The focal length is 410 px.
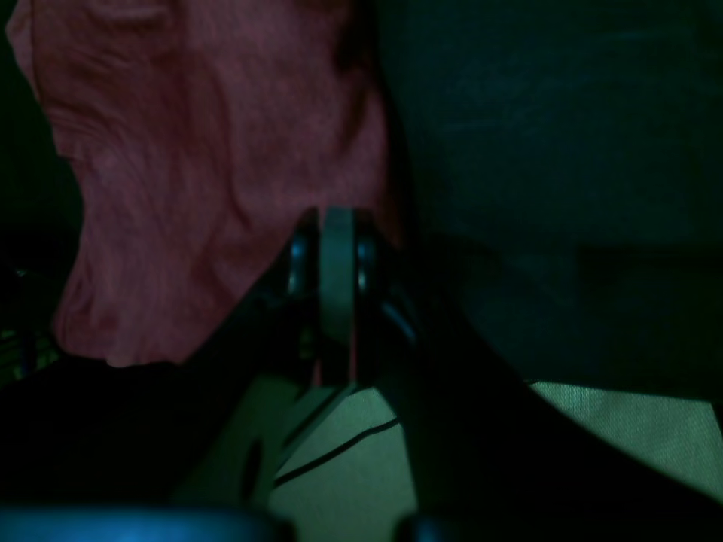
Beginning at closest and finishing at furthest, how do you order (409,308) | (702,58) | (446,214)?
(409,308), (702,58), (446,214)

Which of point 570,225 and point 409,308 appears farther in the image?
point 570,225

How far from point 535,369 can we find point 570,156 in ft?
0.280

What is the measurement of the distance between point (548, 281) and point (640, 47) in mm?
80

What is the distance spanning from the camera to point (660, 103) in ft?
0.426

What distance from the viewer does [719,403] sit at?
14.7 cm

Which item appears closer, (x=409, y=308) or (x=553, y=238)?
(x=409, y=308)

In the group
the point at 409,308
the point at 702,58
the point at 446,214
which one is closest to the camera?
the point at 409,308

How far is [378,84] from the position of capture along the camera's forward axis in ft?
0.536

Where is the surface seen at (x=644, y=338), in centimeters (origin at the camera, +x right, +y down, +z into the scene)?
(10.1, 2.4, 15.1)

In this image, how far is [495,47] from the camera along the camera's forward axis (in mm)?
145

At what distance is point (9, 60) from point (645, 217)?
39.8cm

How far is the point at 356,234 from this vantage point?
0.298 feet

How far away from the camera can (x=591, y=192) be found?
14.5 centimetres

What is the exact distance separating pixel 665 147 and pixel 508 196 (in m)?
0.048

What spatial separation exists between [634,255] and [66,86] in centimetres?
27.9

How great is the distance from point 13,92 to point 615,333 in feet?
1.340

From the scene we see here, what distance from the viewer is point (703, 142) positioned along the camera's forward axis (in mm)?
128

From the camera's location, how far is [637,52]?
0.421ft

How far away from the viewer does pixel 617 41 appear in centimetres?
13.0

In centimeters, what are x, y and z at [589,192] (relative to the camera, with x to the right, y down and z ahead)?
(7.8, -2.7, 14.6)

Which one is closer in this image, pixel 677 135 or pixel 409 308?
pixel 409 308

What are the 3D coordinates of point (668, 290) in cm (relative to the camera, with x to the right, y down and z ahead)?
(10.4, 0.7, 14.4)
